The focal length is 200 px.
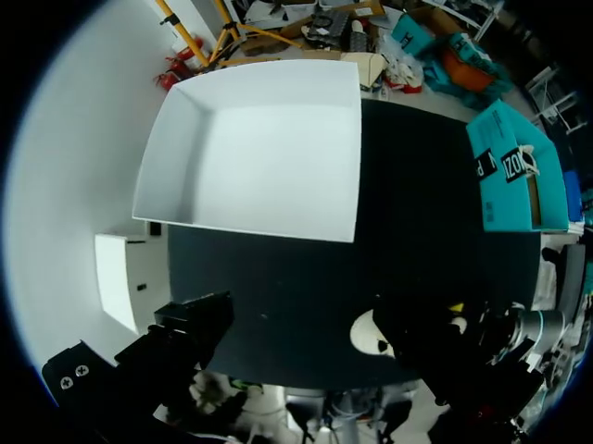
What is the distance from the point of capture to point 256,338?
1.220 ft

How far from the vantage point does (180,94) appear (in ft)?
0.980

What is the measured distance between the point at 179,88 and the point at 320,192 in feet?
1.296

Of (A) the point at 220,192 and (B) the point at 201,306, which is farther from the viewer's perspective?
(A) the point at 220,192

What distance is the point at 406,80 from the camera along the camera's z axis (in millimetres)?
972

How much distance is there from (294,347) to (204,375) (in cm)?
152.0

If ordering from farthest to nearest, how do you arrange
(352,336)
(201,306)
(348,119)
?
(348,119), (352,336), (201,306)

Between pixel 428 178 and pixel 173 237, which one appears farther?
pixel 173 237

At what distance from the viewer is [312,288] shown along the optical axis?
1.192 feet

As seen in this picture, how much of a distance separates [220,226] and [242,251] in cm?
7.1

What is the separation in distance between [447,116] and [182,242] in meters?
1.793

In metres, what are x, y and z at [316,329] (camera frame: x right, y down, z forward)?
(0.029, 0.208, 0.359)

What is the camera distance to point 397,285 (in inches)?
13.63

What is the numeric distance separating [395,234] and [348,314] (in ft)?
0.593

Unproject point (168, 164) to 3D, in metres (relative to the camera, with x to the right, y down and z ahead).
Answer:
(-0.287, -0.136, 0.334)

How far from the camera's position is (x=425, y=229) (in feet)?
1.127

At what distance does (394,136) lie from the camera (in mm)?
356

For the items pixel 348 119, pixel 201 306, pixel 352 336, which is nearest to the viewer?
pixel 201 306

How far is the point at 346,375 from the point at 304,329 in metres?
0.163

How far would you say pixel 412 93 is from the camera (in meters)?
1.057

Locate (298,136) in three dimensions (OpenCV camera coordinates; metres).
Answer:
(-0.007, -0.188, 0.375)

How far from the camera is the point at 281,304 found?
1.209 feet
